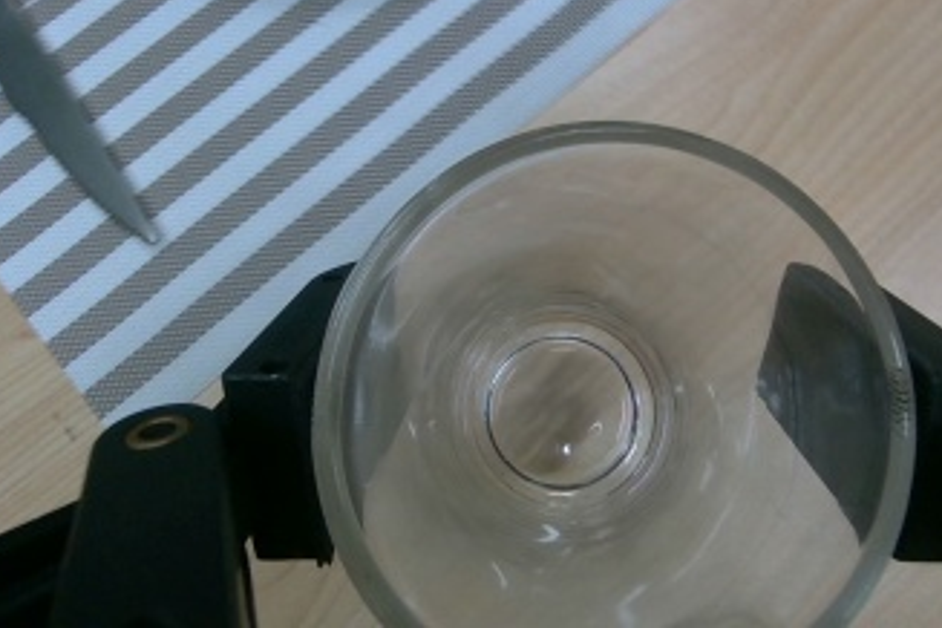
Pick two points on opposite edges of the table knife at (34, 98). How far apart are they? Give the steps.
Physical span ~ 2.2 cm
Opposite edges: (16, 110), (67, 78)
Span in the image = sqrt((67 - 16)**2 + (110 - 78)**2) = 60 px
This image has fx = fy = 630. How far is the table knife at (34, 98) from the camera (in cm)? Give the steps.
Distance from the camera = focal length * physical span / span in the image = 630 * 2.2 / 60 = 23.1 cm
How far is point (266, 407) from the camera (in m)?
0.07
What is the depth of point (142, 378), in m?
0.21
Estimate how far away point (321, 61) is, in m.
0.23
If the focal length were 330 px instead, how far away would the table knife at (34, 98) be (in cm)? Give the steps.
Distance from the camera = focal length * physical span / span in the image = 330 * 2.2 / 60 = 12.1 cm
